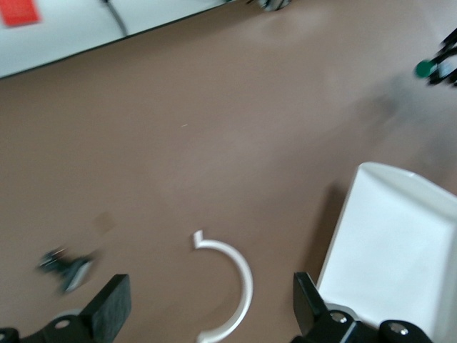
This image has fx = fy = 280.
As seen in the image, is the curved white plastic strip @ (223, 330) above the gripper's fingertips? no
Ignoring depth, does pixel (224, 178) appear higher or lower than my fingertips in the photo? higher
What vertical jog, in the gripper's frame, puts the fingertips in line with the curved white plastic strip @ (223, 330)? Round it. 22 cm down
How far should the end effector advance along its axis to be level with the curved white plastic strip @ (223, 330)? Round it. 27 cm
